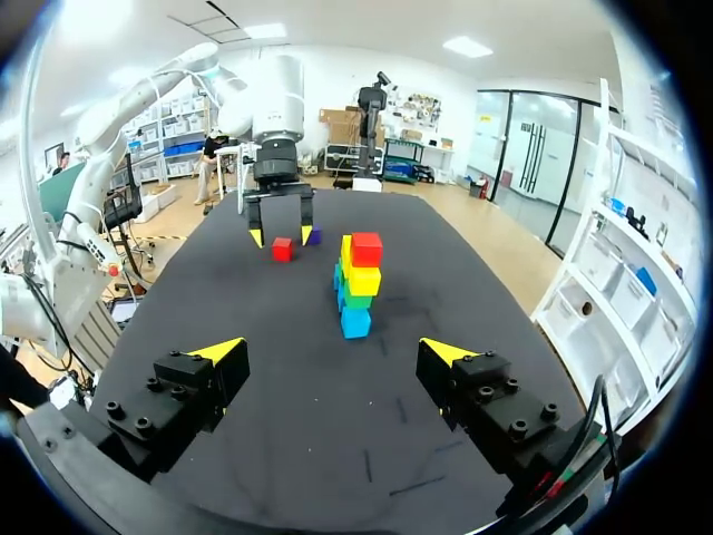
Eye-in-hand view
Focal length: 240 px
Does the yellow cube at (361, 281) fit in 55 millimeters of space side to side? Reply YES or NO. YES
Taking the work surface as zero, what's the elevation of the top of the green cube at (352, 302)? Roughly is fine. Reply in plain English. The top of the green cube at (352, 302) is 49 millimeters above the work surface.
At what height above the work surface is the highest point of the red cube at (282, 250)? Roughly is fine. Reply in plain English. The top of the red cube at (282, 250) is 30 millimeters above the work surface.
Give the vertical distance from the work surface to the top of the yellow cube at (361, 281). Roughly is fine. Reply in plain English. The top of the yellow cube at (361, 281) is 89 millimeters above the work surface.
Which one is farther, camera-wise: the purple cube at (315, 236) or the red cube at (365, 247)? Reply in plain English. In terms of distance to the camera, between the purple cube at (315, 236) and the red cube at (365, 247) the larger belongs to the purple cube.
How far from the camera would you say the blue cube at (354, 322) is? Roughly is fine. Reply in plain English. The camera sees the blue cube at (354, 322) at a depth of 278 millimeters.
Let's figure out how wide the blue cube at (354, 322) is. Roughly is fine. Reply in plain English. The real-world width of the blue cube at (354, 322) is close to 35 millimeters.
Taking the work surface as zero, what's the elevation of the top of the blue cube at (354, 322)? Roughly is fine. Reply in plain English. The top of the blue cube at (354, 322) is 32 millimeters above the work surface.
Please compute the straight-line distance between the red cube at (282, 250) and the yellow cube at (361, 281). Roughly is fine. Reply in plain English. Straight-line distance, the red cube at (282, 250) to the yellow cube at (361, 281): 197 millimeters.
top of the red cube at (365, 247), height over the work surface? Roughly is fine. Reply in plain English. The top of the red cube at (365, 247) is 119 millimeters above the work surface.
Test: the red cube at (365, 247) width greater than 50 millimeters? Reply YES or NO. NO
